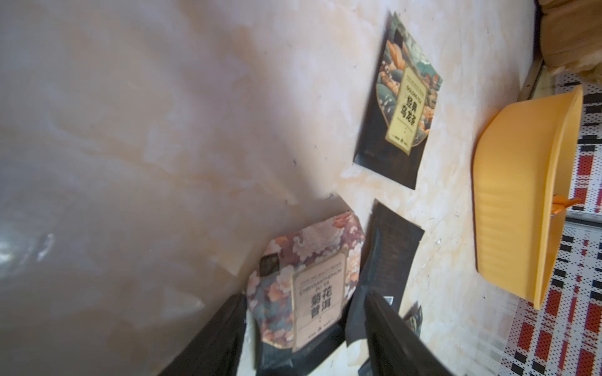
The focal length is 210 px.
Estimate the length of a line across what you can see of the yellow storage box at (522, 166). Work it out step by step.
Actual span ≈ 22.2 cm
Endpoints: (503, 288), (533, 99)
Span in the image = √((533 - 503)² + (288 - 99)²) = 191 px
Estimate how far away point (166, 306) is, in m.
0.082
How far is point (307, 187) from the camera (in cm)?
11.4
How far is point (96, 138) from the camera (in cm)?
6.5
